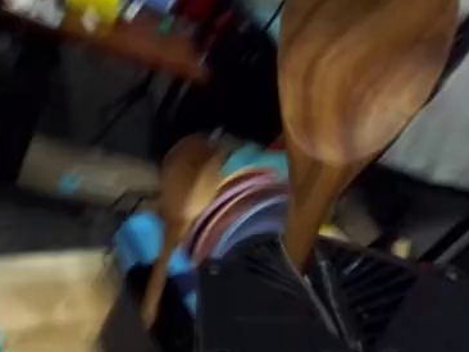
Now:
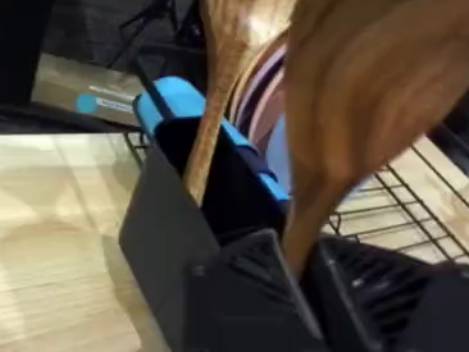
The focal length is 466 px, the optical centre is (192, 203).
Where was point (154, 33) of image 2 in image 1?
[132, 119]
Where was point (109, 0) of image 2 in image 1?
[93, 84]
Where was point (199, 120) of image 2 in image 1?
[155, 261]
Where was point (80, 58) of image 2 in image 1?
[63, 139]
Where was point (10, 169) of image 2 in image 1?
[21, 286]
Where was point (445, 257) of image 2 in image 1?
hidden
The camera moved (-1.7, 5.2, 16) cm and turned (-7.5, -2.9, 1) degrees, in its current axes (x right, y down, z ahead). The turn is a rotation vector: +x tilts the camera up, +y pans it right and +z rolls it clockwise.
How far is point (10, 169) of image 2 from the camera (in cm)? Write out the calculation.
Same point in image 1: (21, 286)
Lens distortion: small
Without the rotation = (21, 286) rotated by (7.5, 2.9, -1) degrees = (51, 226)
Parallax in y = 226 - 169 = 57 px
Pixels from centre = 226 - 203 = 23 px
Depth = (focal length * move down - pixels from centre * move ahead) / parallax = (466 * 5.2 - 23 * 16) / 57 = (2423.2 - 368) / 57 = 2055.2 / 57 = 36.1 cm
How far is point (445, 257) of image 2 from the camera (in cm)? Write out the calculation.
Same point in image 1: hidden, so can't triangulate
Depth by eye: about 55.5 cm
